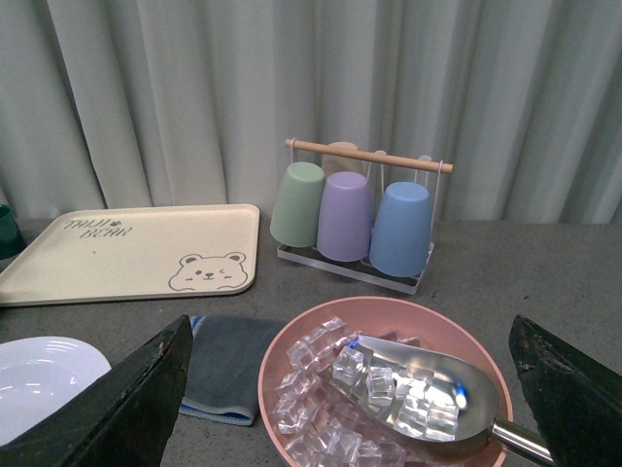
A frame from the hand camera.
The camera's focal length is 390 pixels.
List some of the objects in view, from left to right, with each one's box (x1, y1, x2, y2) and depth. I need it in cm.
1. beige bear tray: [0, 204, 259, 306]; 64.3 cm
2. white plate: [0, 337, 111, 446]; 41.7 cm
3. green cup: [0, 204, 26, 260]; 64.6 cm
4. dark gray cloth: [180, 315, 285, 426]; 44.5 cm
5. pink bowl: [258, 297, 513, 467]; 40.1 cm
6. green cup: [270, 162, 325, 247]; 54.9 cm
7. clear ice cube: [275, 372, 311, 400]; 35.0 cm
8. cup drying rack: [277, 138, 453, 295]; 58.0 cm
9. clear ice cube: [285, 435, 315, 466]; 30.0 cm
10. clear ice cube: [287, 340, 316, 373]; 36.4 cm
11. purple cup: [317, 171, 372, 262]; 50.5 cm
12. metal scoop: [319, 336, 554, 466]; 28.0 cm
13. clear ice cube: [332, 346, 364, 385]; 34.7 cm
14. clear ice cube: [334, 427, 363, 464]; 30.1 cm
15. clear ice cube: [365, 367, 396, 407]; 32.7 cm
16. blue cup: [369, 182, 432, 277]; 48.5 cm
17. clear ice cube: [394, 393, 430, 438]; 30.1 cm
18. clear ice cube: [425, 405, 460, 442]; 29.5 cm

